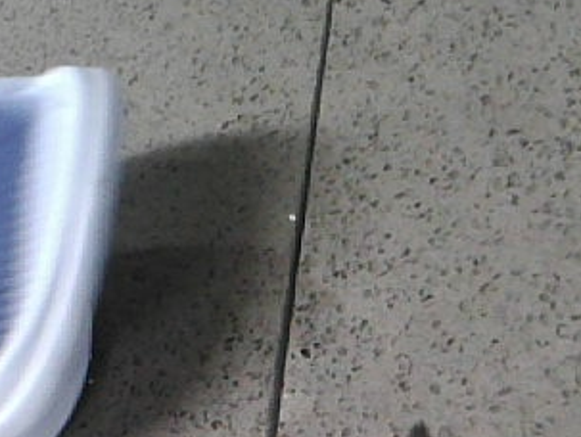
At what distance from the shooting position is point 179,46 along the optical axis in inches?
13.43

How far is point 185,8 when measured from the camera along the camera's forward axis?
34.9 centimetres

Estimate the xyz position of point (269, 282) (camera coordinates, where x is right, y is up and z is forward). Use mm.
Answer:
(-6, -19, 277)

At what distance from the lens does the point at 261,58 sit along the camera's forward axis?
321mm

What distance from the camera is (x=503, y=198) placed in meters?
0.258

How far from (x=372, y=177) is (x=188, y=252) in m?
0.062

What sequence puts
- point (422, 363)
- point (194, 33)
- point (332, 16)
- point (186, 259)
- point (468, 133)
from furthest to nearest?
point (194, 33), point (332, 16), point (186, 259), point (468, 133), point (422, 363)

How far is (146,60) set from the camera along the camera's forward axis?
0.346 m

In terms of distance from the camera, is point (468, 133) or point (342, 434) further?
point (468, 133)

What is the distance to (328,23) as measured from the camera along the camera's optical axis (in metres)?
0.316

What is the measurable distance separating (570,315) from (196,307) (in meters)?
0.108

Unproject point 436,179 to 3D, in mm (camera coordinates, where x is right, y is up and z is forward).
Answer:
(41, 11, 270)

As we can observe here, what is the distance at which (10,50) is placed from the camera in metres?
0.385

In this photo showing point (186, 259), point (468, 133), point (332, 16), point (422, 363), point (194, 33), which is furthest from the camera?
point (194, 33)

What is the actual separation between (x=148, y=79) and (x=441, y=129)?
117 mm

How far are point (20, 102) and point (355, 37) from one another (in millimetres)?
116

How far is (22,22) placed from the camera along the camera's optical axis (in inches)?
15.40

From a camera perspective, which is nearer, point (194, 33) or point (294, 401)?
point (294, 401)

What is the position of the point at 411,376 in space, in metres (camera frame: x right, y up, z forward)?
(0.031, -0.041, 0.245)

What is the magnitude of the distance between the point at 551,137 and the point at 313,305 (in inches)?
3.08

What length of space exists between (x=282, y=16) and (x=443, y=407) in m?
0.151

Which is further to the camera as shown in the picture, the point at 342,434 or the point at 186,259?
the point at 186,259

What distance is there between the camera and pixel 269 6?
0.330 meters
